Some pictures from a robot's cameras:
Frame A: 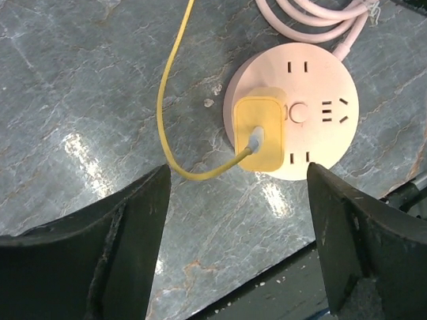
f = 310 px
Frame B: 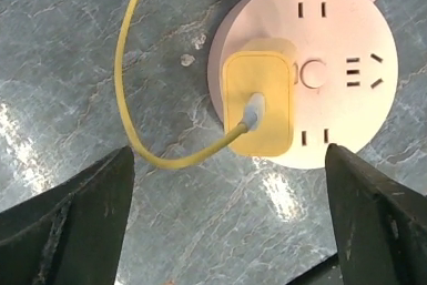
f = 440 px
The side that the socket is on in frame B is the right.
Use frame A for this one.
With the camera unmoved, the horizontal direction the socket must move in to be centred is left.
